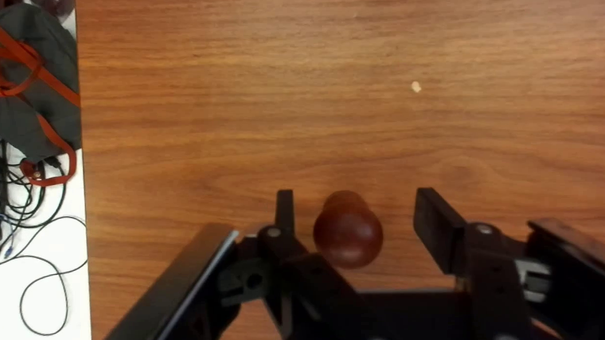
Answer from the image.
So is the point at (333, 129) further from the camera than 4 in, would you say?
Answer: Yes
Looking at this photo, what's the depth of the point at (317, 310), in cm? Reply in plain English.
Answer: The estimated depth of the point at (317, 310) from the camera is 8.2 cm.
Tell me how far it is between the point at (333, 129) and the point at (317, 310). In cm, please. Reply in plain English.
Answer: Measured point to point, the point at (333, 129) and the point at (317, 310) are 12.1 cm apart.
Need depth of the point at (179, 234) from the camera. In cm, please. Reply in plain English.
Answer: From the viewpoint of this photo, the point at (179, 234) is 20.6 cm away.
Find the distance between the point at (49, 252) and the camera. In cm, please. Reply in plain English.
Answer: The point at (49, 252) has a depth from the camera of 103.6 cm.
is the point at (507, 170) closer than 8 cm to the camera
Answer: No
